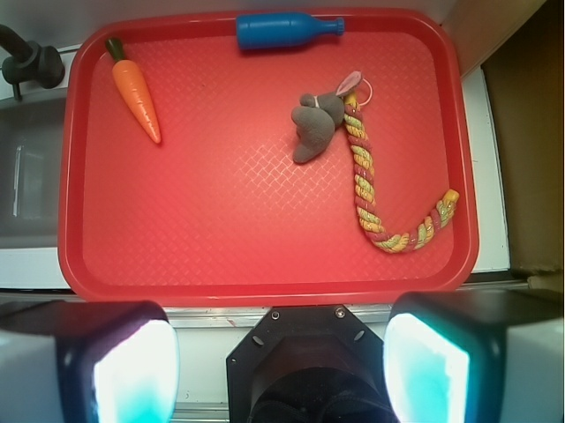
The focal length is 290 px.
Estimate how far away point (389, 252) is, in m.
0.281
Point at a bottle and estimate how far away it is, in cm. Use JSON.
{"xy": [284, 29], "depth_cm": 28.4}
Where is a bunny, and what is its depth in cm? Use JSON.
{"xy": [315, 126], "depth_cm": 25.3}
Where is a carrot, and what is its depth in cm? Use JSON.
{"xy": [135, 93], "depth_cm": 28.6}
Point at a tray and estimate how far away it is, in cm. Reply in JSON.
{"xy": [222, 256], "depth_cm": 28.6}
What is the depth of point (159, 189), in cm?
29.4
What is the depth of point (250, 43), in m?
0.291
